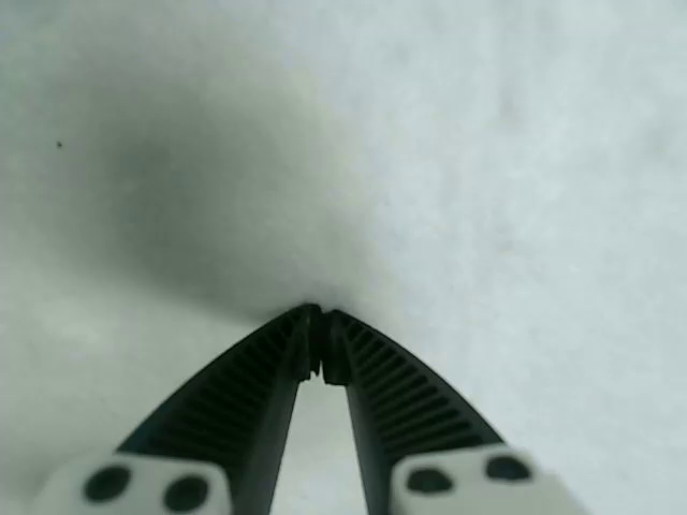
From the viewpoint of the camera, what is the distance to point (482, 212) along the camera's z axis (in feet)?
0.435

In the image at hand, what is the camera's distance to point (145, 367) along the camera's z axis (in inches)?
6.00

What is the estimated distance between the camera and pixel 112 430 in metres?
0.168

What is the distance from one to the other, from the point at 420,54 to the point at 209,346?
10.1cm

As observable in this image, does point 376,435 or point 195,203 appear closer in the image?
point 376,435

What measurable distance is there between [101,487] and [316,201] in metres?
0.079

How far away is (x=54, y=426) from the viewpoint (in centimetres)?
17.0

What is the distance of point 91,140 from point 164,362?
7.0 cm

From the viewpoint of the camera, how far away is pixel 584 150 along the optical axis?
124 millimetres

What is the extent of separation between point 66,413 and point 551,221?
0.545 feet

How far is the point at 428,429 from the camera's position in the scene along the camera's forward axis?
0.090 metres

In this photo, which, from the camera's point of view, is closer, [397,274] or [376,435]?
[376,435]

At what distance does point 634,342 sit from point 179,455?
0.457 feet

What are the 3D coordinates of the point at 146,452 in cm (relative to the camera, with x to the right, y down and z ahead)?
(-3.2, 3.4, 8.2)

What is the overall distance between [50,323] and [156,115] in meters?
0.075

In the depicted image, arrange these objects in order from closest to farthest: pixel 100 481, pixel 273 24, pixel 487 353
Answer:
1. pixel 100 481
2. pixel 273 24
3. pixel 487 353

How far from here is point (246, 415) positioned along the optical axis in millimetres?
92

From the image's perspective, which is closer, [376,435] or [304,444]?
[376,435]

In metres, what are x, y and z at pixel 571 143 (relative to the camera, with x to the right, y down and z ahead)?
(0.059, -0.027, 0.123)

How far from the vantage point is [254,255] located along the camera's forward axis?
0.134 meters

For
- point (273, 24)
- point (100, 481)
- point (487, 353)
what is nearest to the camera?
point (100, 481)

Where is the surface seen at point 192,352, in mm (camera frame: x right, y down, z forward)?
(-45, 31, 150)

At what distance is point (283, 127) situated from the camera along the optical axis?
0.117m
